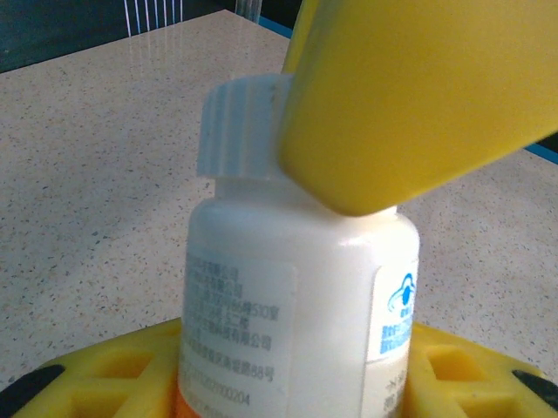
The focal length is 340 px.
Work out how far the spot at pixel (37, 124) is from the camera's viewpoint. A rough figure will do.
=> 34 cm
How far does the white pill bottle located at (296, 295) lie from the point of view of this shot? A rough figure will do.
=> 5 cm
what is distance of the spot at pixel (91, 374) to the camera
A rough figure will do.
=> 7 cm
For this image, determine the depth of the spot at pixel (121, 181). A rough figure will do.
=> 32 cm
